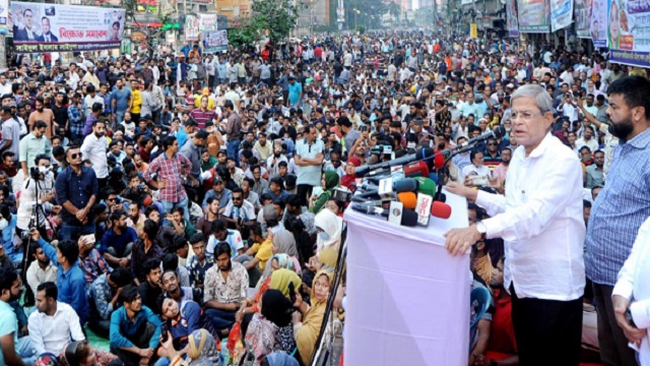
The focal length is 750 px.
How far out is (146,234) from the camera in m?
7.64

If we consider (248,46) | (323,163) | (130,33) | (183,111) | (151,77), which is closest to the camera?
(323,163)

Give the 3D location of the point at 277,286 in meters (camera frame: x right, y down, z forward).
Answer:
(-0.37, 0.81, 5.93)

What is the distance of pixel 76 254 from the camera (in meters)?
6.96

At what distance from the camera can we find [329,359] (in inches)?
149

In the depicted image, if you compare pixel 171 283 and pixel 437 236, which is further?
pixel 171 283

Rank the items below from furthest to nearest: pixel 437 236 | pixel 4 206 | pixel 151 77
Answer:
pixel 151 77 > pixel 4 206 > pixel 437 236

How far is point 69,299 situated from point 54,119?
650 centimetres

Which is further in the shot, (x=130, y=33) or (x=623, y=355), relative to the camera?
(x=130, y=33)

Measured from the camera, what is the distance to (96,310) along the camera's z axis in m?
7.09

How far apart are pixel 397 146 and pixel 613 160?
7.08 metres

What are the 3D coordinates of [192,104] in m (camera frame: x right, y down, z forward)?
(-2.94, -1.75, 16.67)

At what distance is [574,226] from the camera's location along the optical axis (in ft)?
9.87

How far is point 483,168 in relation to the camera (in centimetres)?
934

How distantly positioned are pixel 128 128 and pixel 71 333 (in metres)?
7.80

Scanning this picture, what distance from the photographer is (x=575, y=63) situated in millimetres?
20109

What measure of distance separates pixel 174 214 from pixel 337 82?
50.5 ft

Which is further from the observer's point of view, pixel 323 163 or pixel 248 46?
pixel 248 46

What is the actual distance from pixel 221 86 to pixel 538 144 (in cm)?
1506

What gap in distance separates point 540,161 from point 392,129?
8.50 meters

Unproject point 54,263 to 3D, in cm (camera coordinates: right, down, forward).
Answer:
(-261, 78, 723)

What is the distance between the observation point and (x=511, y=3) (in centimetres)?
2847

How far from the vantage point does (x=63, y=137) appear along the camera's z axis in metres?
12.9
